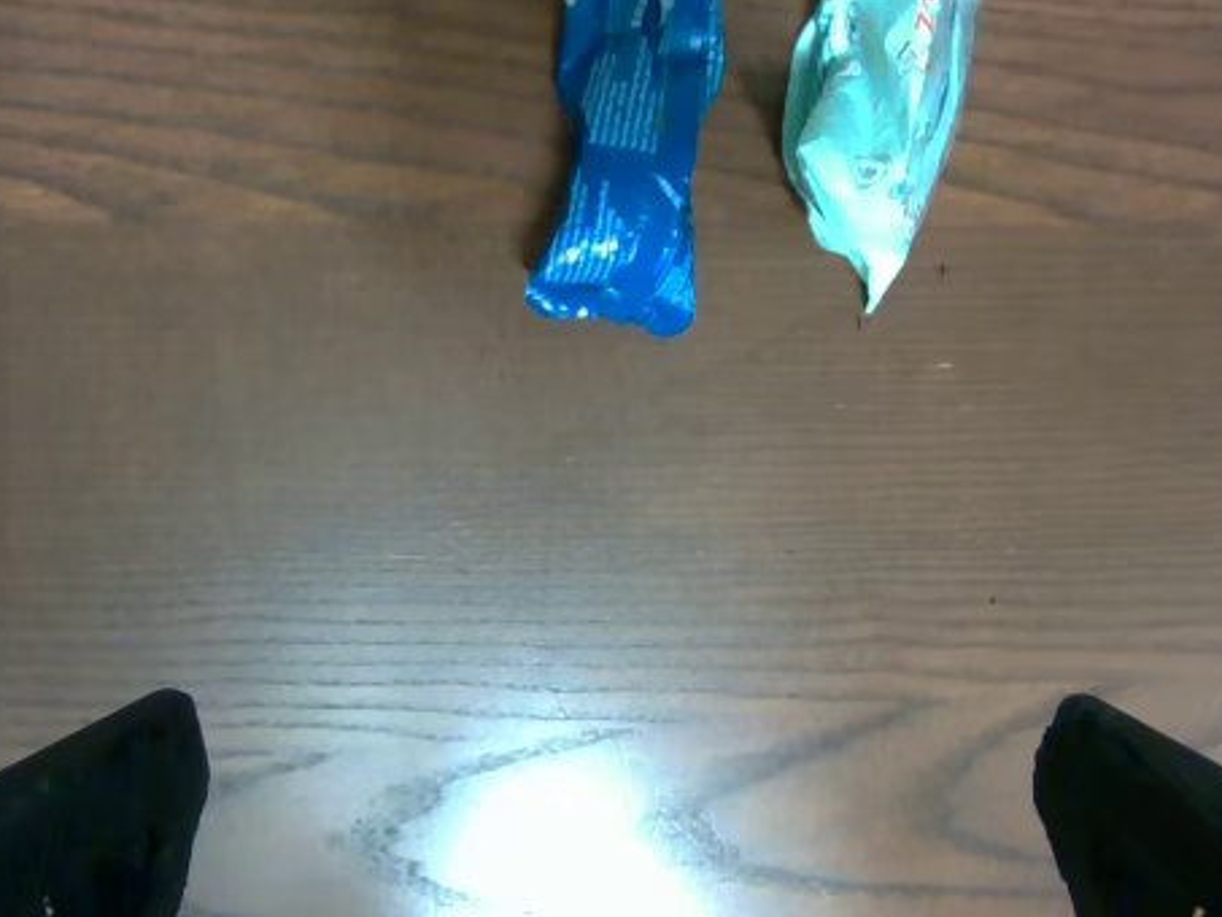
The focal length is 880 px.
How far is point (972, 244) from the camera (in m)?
0.33
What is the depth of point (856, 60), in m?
0.27
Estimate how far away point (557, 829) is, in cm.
31.5
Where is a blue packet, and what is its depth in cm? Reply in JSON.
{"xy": [643, 22], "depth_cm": 28.0}
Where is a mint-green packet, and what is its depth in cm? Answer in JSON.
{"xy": [888, 31], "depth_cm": 28.2}
